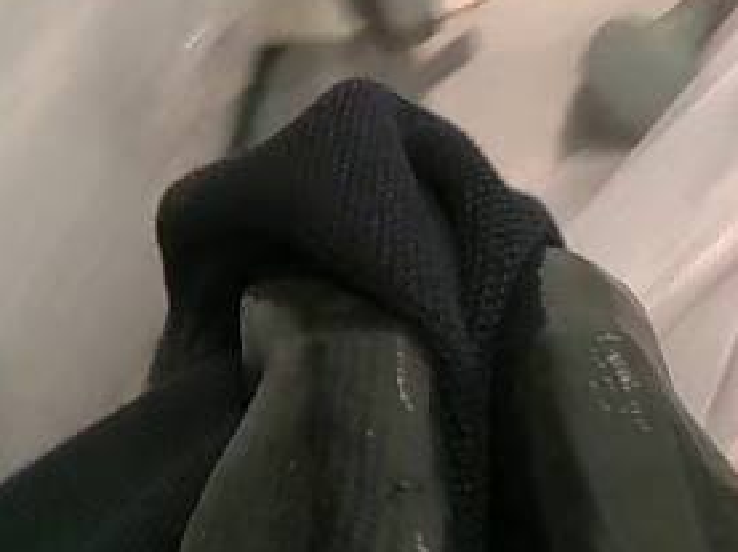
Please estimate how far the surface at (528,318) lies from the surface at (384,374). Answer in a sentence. The actual distance between the surface at (528,318) and the surface at (384,374) is close to 1.4 cm.
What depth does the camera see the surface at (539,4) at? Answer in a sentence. From where the picture was taken, the surface at (539,4) is about 42.3 cm away.
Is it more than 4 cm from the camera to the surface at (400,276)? Yes
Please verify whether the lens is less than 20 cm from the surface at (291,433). Yes
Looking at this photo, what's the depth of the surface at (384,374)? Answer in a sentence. The camera sees the surface at (384,374) at a depth of 7.0 cm.
